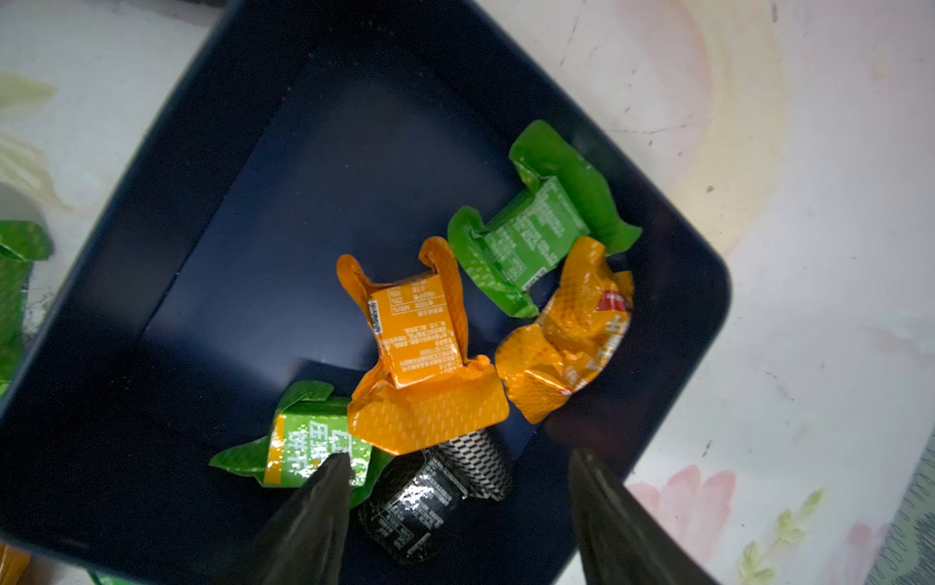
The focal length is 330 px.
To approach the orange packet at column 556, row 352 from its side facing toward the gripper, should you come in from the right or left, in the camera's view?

Left

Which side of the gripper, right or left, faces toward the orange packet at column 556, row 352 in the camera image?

Right

